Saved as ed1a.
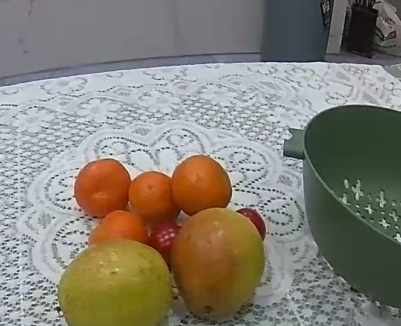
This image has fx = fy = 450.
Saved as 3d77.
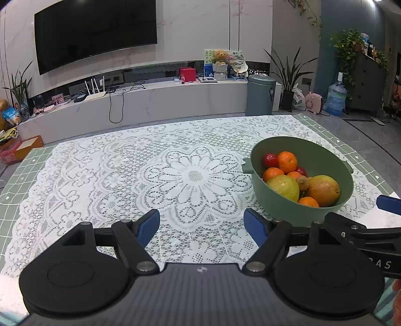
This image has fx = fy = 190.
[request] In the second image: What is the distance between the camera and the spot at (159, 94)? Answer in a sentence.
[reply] The distance from the camera to the spot at (159, 94) is 1466 millimetres.
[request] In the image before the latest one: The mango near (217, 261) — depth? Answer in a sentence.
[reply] The distance from the camera to the mango near (217, 261) is 269 millimetres.
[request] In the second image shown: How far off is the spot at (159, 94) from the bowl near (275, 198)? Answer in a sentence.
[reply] In the real scene, the bowl near (275, 198) and the spot at (159, 94) are separated by 1463 millimetres, point to point.
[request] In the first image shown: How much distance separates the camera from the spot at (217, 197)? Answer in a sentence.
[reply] The distance between the lens and the spot at (217, 197) is 320 millimetres.
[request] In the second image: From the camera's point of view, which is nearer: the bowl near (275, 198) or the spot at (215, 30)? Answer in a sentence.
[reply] For the bowl near (275, 198) versus the spot at (215, 30), closer to the camera is the bowl near (275, 198).
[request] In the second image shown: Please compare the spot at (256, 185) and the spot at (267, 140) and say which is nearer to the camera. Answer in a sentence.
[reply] In the depth comparison of the spot at (256, 185) and the spot at (267, 140), the closer one is the spot at (256, 185).
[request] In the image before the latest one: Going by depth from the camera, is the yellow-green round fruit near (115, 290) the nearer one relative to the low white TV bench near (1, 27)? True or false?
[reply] True.
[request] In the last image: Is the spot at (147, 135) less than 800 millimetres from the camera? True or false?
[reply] True.
